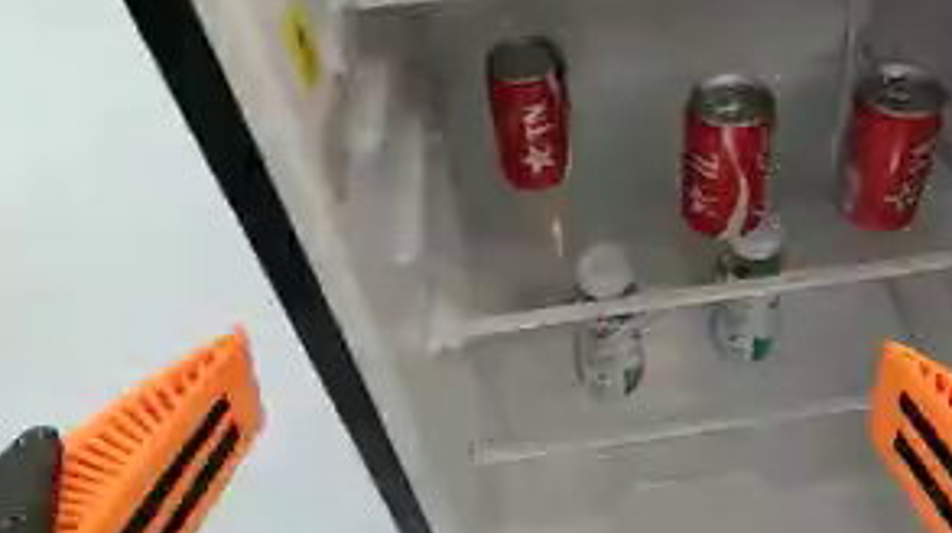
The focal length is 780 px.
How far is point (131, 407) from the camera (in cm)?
14.7
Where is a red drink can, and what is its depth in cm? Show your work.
Location: (895, 112)
Edge pixels: (873, 230), (905, 68)
Span in pixels = sqrt((905 - 873)^2 + (230 - 68)^2) = 165 px
True span: about 11.1 cm
Distance from the camera = focal length * true span / span in pixels = 780 * 11.1 / 165 = 52.5 cm
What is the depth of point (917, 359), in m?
0.170
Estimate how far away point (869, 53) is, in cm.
69.7
